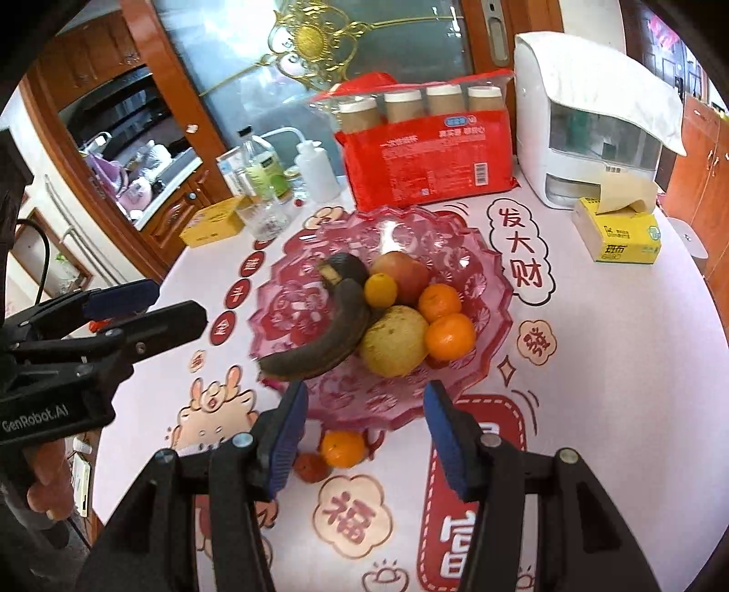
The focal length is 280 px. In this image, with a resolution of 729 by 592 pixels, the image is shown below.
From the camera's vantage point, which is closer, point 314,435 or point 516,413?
point 516,413

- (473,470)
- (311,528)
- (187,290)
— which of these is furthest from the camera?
(187,290)

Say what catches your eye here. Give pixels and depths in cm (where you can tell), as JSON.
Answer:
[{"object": "avocado", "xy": [349, 267], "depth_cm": 30.7}, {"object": "pink glass fruit bowl", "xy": [474, 255]}, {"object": "yellow pear", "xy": [394, 339], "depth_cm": 24.2}, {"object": "dark overripe banana", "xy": [328, 339], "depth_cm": 24.8}, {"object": "apple", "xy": [403, 273], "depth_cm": 29.1}]

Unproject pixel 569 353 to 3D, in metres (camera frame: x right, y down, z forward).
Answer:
(0.227, 0.044, 0.247)

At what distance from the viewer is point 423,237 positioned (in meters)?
0.335

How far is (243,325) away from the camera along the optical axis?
0.393 meters

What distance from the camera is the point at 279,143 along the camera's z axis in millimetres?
515

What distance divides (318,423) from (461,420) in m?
0.226

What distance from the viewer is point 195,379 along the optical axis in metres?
0.359

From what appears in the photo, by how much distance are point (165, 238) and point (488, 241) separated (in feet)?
4.946

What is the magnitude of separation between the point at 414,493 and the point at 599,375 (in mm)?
234

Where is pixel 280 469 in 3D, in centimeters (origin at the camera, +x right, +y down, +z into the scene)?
(-2.6, 4.9, 7.4)

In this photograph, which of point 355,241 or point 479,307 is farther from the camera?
point 355,241

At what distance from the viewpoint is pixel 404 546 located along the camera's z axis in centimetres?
18.8

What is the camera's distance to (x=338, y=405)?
0.753 ft

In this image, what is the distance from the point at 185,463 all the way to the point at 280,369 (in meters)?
0.173

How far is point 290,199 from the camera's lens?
0.566 meters

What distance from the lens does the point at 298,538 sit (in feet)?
0.688
